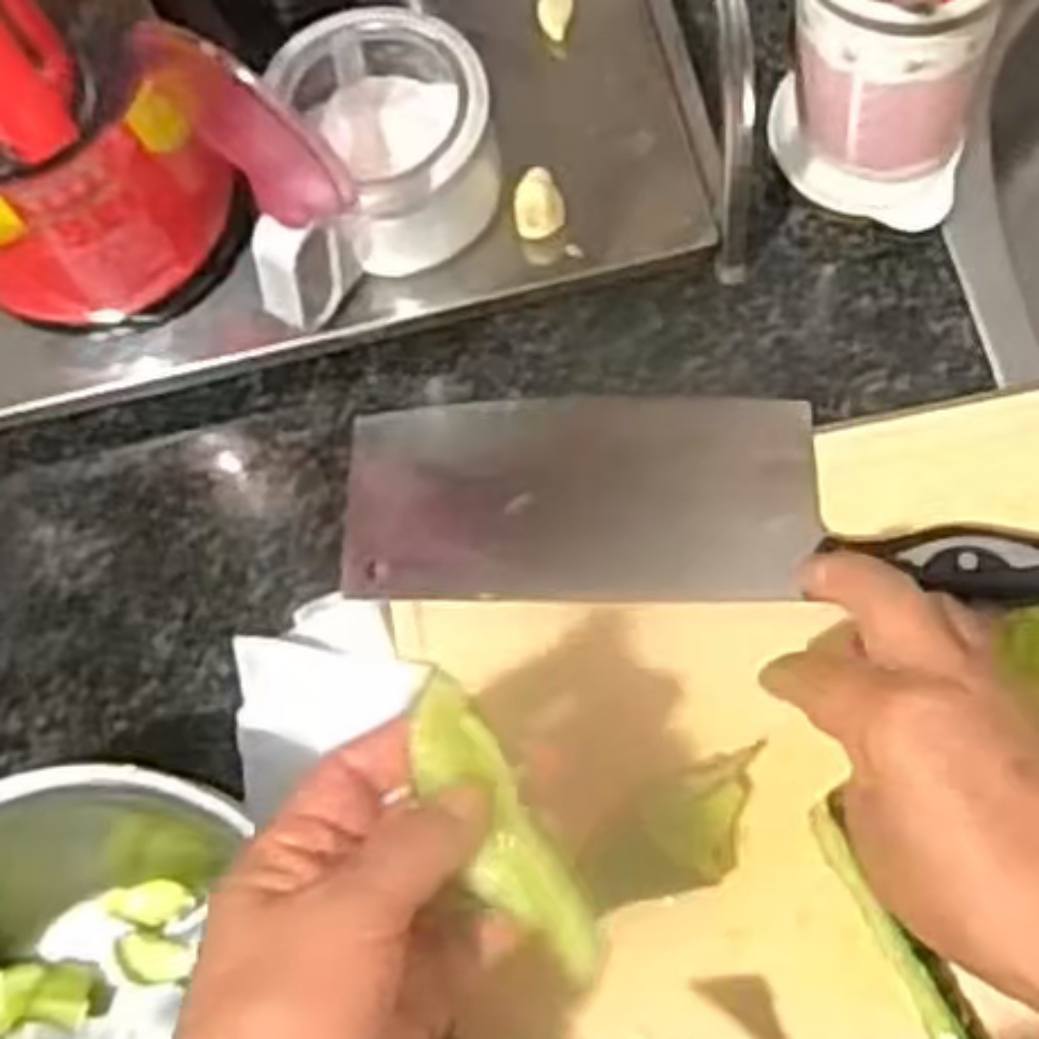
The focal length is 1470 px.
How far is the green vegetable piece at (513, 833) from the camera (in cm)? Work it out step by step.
Opposite edges: (418, 692), (582, 986)
Physical size ≈ 9.8 cm
Size in the image = √((582 − 418)² + (986 − 692)²) = 337 px
Depth = focal length × physical size / size in the image = 1470 × 9.8 / 337 = 42.7 cm
